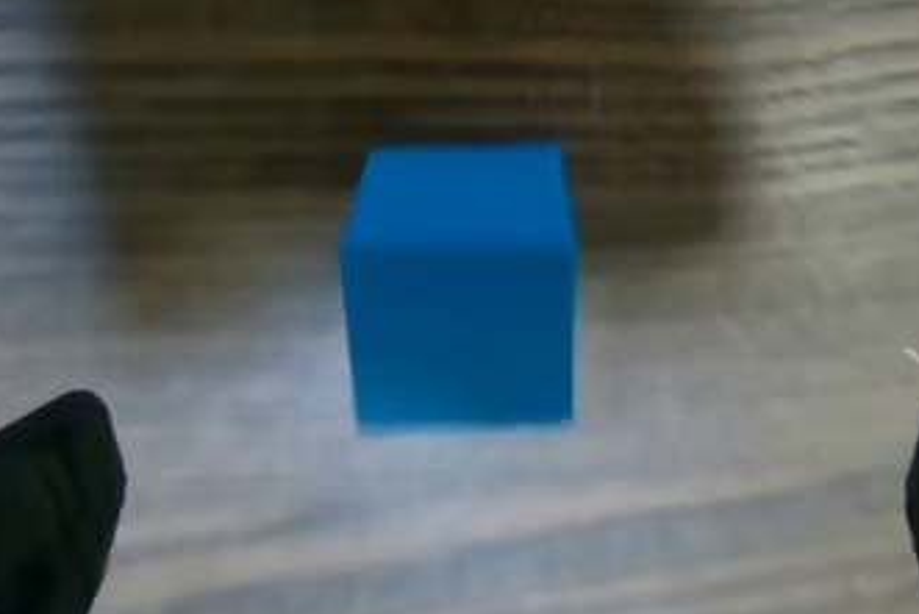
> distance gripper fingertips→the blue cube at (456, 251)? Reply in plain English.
The distance from the fingertips to the blue cube at (456, 251) is 0.9 in.
